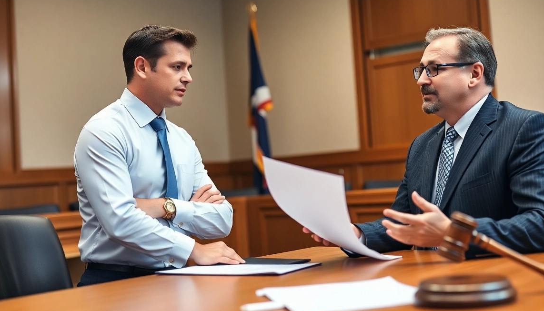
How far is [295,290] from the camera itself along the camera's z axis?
4.07 feet

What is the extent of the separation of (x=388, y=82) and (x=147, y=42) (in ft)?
15.8

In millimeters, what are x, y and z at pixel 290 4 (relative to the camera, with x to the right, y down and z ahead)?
(231, -1910, 7648)

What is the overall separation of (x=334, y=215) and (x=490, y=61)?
1088mm

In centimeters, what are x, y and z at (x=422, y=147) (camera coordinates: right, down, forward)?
(57, -3, 230)

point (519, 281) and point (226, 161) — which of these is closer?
point (519, 281)

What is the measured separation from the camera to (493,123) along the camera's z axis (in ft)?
6.48

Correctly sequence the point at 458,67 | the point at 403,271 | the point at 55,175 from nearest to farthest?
the point at 403,271, the point at 458,67, the point at 55,175

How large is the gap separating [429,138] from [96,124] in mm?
1257

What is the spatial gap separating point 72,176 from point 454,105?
5.26 m

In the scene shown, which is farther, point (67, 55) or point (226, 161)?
point (226, 161)

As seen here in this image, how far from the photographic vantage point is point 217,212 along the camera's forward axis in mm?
2389

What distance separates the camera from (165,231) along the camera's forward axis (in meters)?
2.13

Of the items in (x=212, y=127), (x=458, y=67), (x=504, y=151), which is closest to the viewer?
(x=504, y=151)

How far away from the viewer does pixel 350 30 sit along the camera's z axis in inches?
280

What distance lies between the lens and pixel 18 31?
6.29m

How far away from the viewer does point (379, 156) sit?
273 inches

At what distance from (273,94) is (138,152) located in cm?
561

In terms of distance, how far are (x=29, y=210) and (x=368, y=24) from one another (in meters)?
4.15

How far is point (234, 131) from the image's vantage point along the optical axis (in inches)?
326

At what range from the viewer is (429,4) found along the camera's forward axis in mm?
6622

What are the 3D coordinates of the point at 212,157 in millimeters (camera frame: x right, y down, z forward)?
(-787, 25, 8112)

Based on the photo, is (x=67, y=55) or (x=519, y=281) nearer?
(x=519, y=281)
